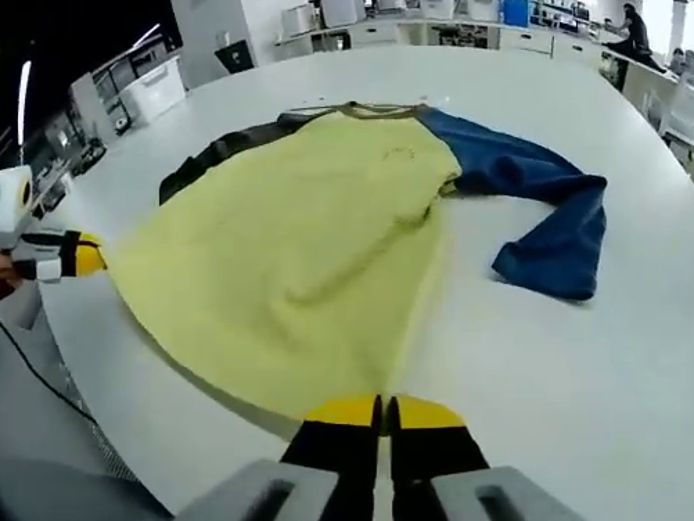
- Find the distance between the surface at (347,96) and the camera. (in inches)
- 19.6 inches.
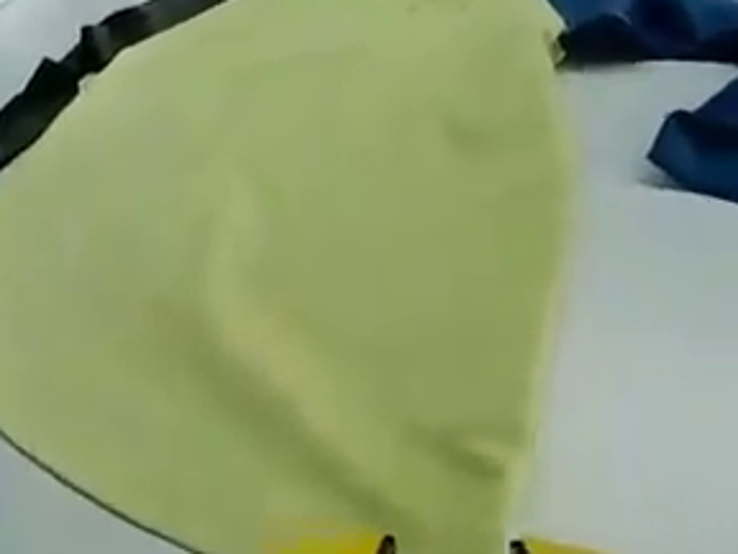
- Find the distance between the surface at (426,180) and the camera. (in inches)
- 8.0 inches.
